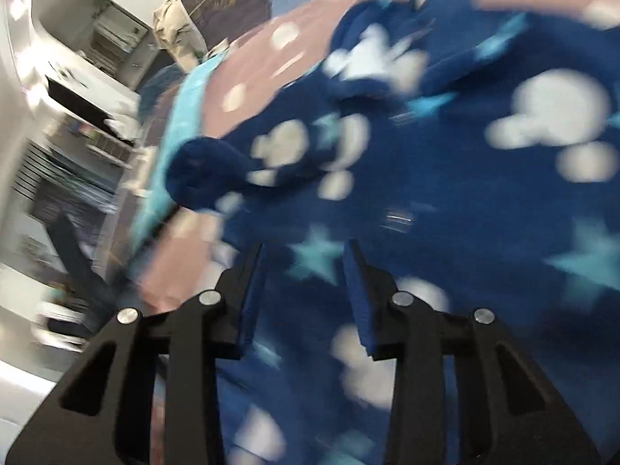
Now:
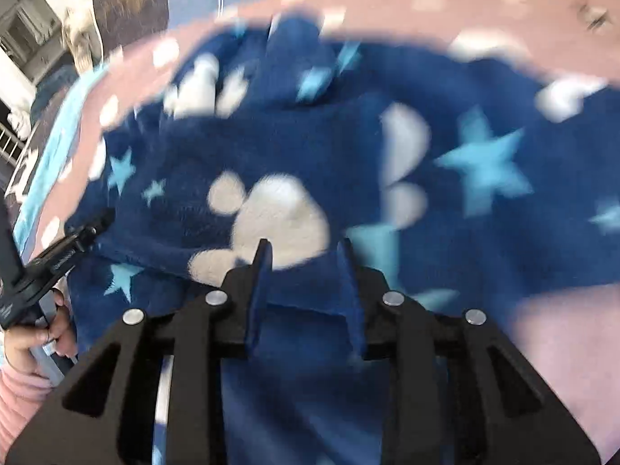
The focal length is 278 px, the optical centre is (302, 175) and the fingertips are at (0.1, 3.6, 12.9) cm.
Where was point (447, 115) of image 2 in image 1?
[608, 80]
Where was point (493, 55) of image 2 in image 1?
out of view
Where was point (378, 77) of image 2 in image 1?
[537, 45]
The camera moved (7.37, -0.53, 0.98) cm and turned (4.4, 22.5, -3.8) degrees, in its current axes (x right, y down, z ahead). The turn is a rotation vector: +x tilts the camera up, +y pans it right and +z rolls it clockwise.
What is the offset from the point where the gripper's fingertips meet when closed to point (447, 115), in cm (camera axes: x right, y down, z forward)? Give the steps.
Match in image 1: (608, 80)
Lens distortion: too large to triangulate
Depth by eye ~ 15.5 cm
Right of the camera ~ 9.1 cm
Down from the camera ~ -3.8 cm
Offset = (right, down, depth) - fingertips = (9.1, -3.8, 15.5) - (0.1, 3.6, 12.9) = (9.0, -7.4, 2.6) cm
Would the fingertips close on that exact spot? no
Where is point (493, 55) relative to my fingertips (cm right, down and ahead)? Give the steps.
Match in image 1: out of view, so can't triangulate
Depth by eye ~ 16.1 cm
Right of the camera ~ 14.7 cm
Down from the camera ~ -9.2 cm
Offset = (right, down, depth) - fingertips = (14.7, -9.2, 16.1) - (0.1, 3.6, 12.9) = (14.6, -12.8, 3.2) cm
Would the fingertips close on that exact spot? no
